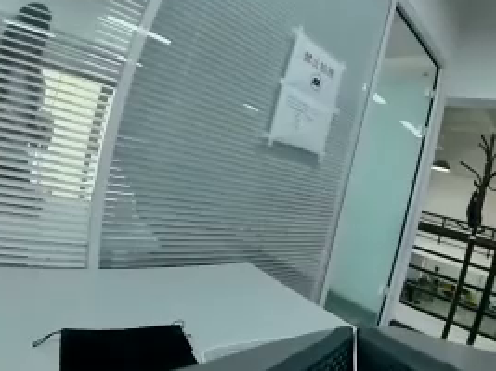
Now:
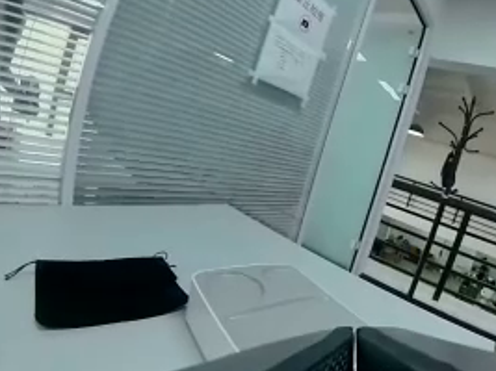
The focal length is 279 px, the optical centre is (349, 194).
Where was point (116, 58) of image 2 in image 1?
[135, 131]
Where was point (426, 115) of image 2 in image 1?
[450, 151]
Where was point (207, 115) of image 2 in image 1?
[225, 178]
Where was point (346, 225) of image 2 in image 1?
[373, 271]
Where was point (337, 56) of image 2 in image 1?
[351, 107]
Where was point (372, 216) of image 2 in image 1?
[399, 261]
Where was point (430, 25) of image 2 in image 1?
[443, 65]
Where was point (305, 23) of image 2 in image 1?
[316, 81]
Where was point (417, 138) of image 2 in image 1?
[443, 173]
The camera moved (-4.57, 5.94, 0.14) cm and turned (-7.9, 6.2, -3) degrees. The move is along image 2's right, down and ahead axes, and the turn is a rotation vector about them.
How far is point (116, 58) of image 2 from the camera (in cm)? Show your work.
Match in image 1: (135, 131)
Lens distortion: too large to triangulate
Depth ≈ 55.2 cm
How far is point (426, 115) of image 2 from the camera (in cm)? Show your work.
Match in image 1: (450, 151)
Lens distortion: small
With the camera's turn undone = (450, 151) rotated by (7.9, -6.2, 3) degrees = (423, 117)
Disparity in x = 423 - 426 = -3 px, too small to triangulate
Depth ≈ 425.5 cm
